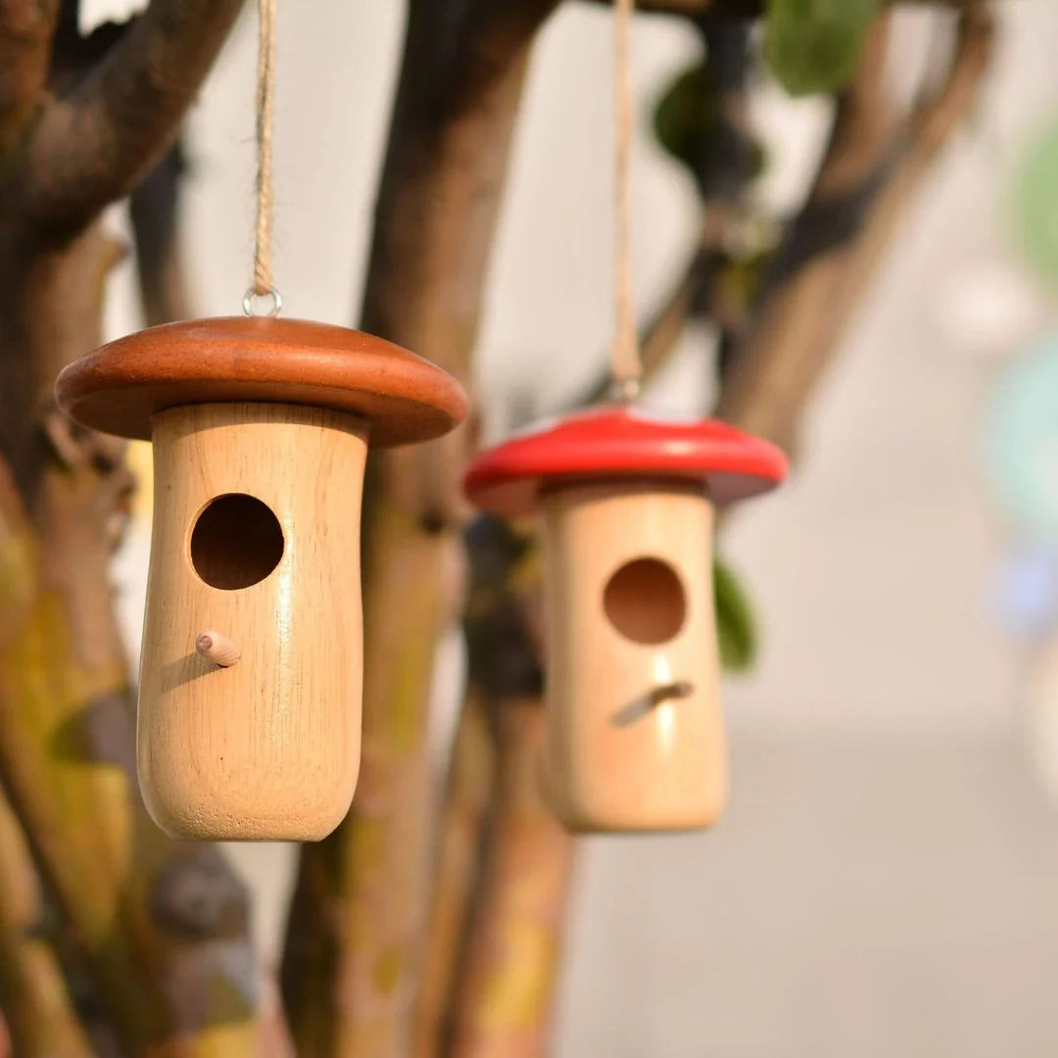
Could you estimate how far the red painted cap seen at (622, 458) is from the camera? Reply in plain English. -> Looking through the camera, the red painted cap seen at (622, 458) is about 60.5 centimeters away.
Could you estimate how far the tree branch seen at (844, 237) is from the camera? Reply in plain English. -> Looking through the camera, the tree branch seen at (844, 237) is about 77.3 centimeters away.
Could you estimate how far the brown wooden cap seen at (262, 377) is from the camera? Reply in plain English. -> Looking through the camera, the brown wooden cap seen at (262, 377) is about 50.8 centimeters away.
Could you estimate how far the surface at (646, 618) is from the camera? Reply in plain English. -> Looking through the camera, the surface at (646, 618) is about 68.9 centimeters away.
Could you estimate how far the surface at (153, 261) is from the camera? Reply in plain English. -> Looking through the camera, the surface at (153, 261) is about 78.9 centimeters away.
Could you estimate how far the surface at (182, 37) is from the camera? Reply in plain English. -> Looking through the camera, the surface at (182, 37) is about 53.6 centimeters away.
